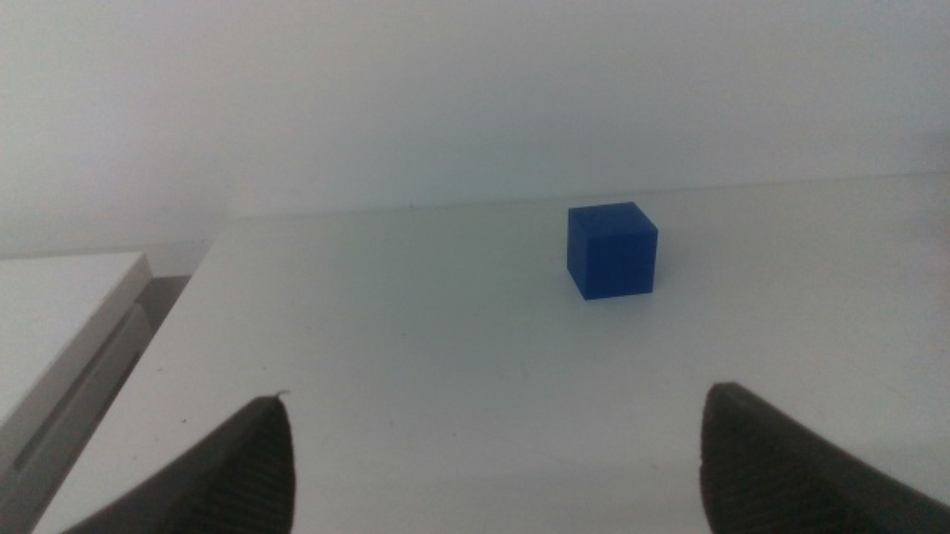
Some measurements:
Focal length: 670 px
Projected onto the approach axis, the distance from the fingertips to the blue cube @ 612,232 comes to three hundred thirty-three millimetres.
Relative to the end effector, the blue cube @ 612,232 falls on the right.
